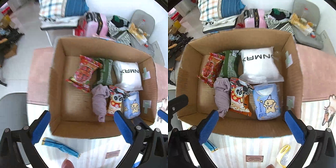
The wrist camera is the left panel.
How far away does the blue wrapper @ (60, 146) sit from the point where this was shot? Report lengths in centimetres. Its depth is about 23.6 centimetres.
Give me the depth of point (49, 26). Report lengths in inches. I'd estimate 25.4 inches.
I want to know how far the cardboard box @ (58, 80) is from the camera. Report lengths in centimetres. Maybe 22.4 centimetres.
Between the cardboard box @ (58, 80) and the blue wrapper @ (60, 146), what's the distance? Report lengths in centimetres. Around 26.5 centimetres, point to point.
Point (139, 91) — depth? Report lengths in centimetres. 29.6 centimetres from the camera.
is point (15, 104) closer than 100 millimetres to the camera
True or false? False.
